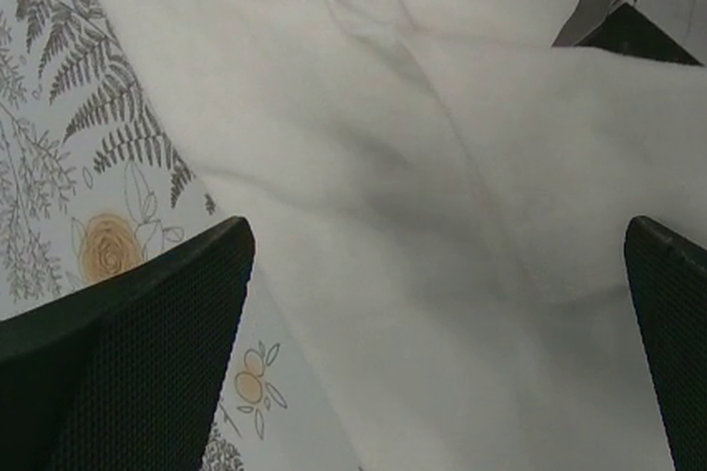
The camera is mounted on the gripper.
### To get the floral tabletop cover at <50, 178> more centred, should the arm rotate the camera a bit left?
yes

### As a diptych made by cutting this image in two, which panel omits the part of the floral tabletop cover at <50, 178>, right or left?
right

